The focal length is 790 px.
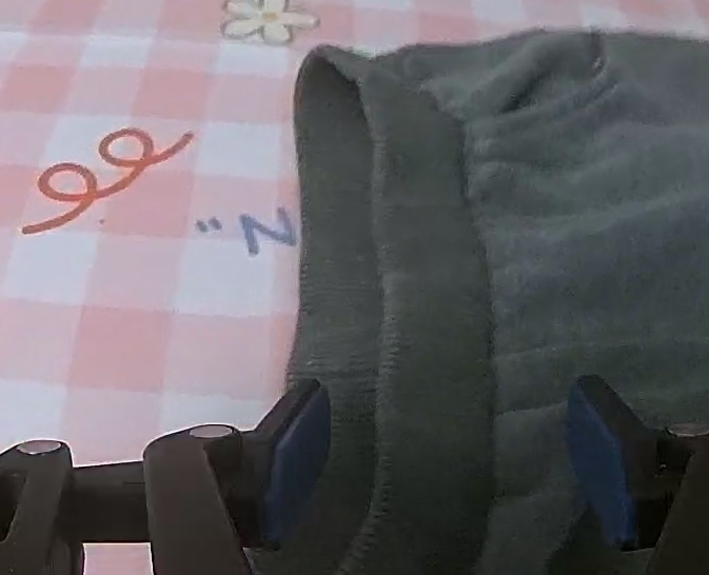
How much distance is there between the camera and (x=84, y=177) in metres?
0.24

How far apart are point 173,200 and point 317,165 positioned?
47 millimetres

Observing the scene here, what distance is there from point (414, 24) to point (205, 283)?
6.08 inches

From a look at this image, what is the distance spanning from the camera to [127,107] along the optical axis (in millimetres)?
260

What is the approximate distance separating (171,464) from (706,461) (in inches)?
2.55

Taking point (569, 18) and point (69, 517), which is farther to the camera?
point (569, 18)

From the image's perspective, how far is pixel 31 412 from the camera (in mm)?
189

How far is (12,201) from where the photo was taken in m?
0.23

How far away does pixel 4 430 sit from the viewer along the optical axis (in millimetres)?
185

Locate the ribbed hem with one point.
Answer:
(385, 278)

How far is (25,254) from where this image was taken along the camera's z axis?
218 millimetres

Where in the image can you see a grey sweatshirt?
[663,217]

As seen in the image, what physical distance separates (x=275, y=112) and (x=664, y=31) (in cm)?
19.8

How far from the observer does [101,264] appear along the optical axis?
0.719 feet

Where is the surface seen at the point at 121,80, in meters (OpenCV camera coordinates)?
(-0.085, -0.072, 0.268)

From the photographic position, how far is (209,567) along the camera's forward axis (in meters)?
0.07

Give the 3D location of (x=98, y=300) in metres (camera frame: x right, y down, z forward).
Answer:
(-0.071, 0.005, 0.212)
